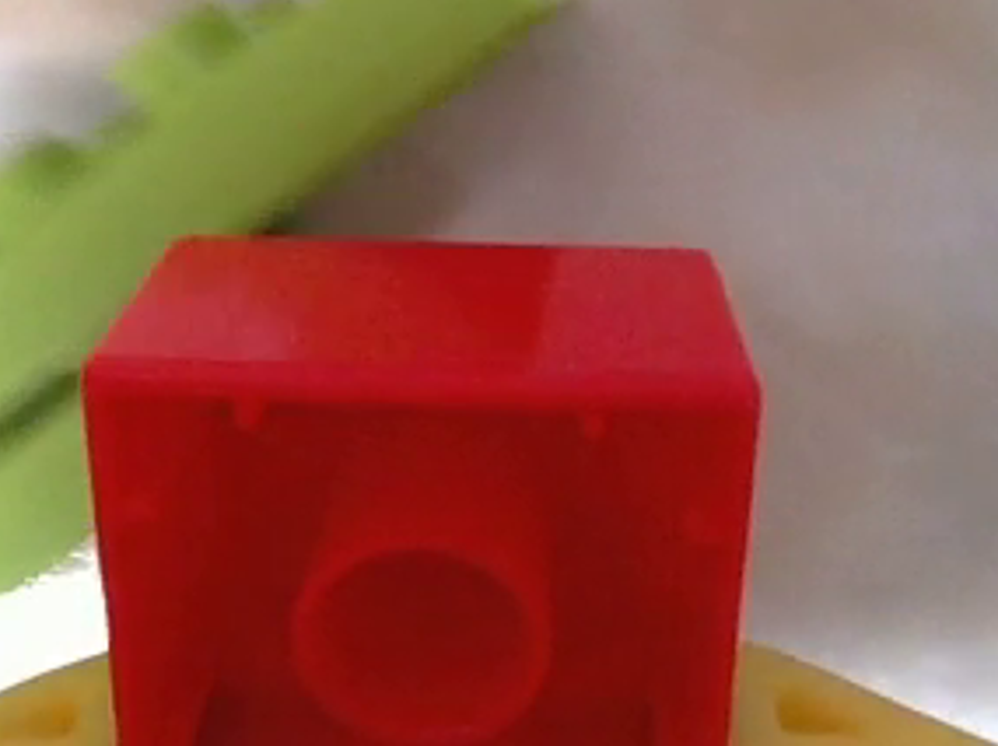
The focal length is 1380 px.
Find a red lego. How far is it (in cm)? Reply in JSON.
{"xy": [428, 488], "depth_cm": 6.3}
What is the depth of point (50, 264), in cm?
10.7
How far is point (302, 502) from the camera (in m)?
0.06
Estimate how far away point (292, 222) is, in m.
0.12
